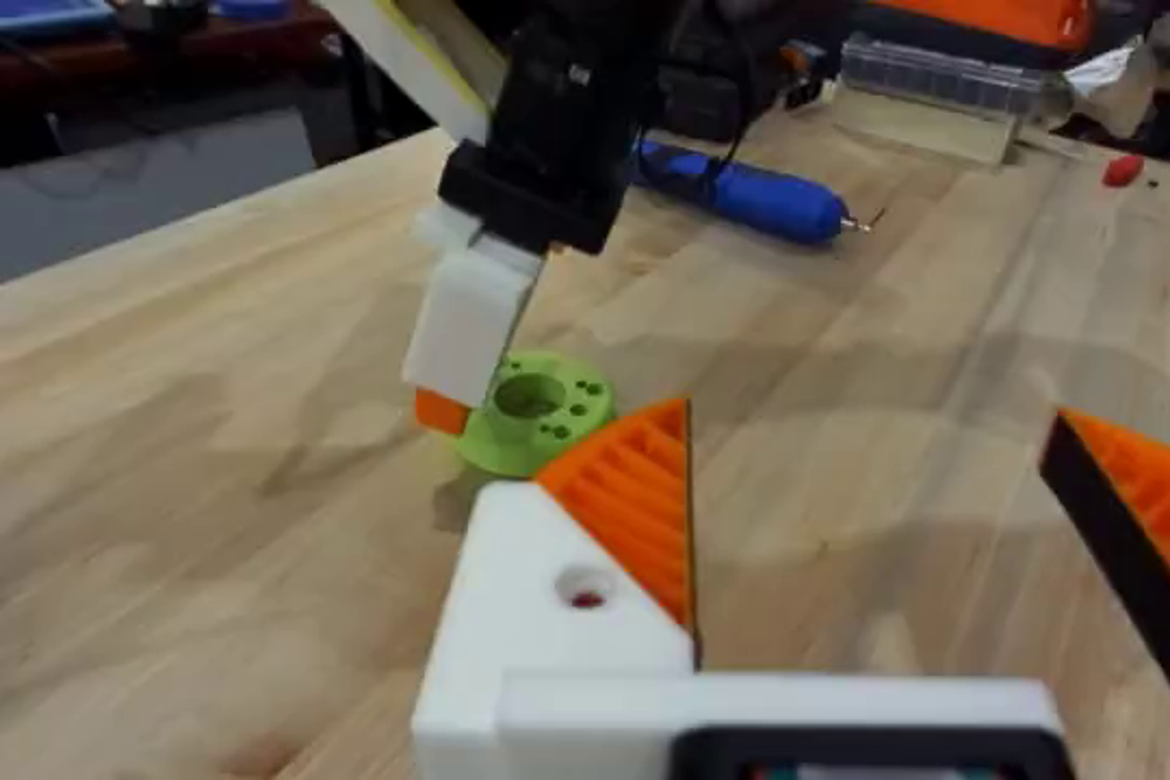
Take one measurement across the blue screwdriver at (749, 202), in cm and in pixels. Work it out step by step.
Real size ~ 4.3 cm
Edges: (743, 222), (761, 169)
Size in the image = sqrt((761 - 743)**2 + (222 - 169)**2) = 56 px
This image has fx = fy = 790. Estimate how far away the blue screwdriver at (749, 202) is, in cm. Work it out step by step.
Distance from the camera = focal length * real size / size in the image = 790 * 4.3 / 56 = 60.7 cm
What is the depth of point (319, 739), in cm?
28.7
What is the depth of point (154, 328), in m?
0.48
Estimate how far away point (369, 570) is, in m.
0.35
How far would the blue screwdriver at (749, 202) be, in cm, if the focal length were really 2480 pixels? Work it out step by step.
Distance from the camera = focal length * real size / size in the image = 2480 * 4.3 / 56 = 190.4 cm
